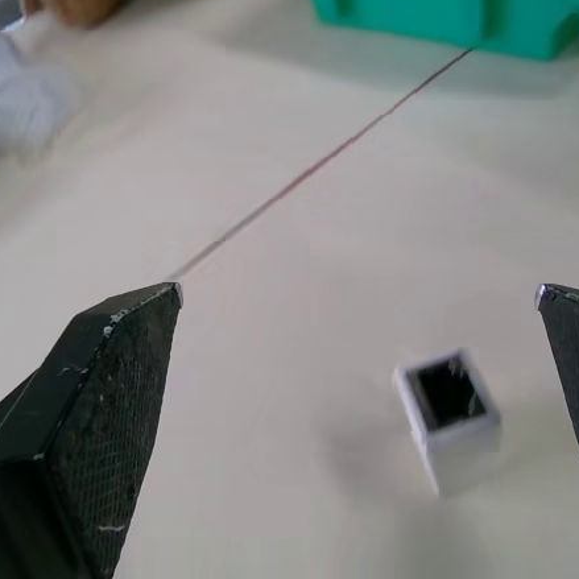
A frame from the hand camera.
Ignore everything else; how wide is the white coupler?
0.020 metres
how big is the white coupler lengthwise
0.029 metres
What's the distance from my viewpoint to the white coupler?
0.125 metres
